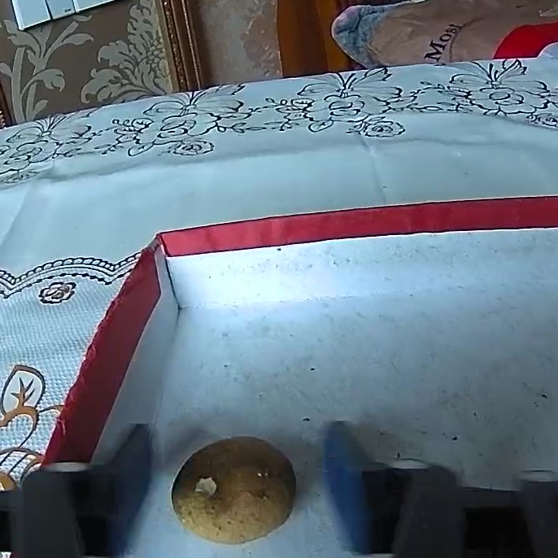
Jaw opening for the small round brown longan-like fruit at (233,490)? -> 3.1cm
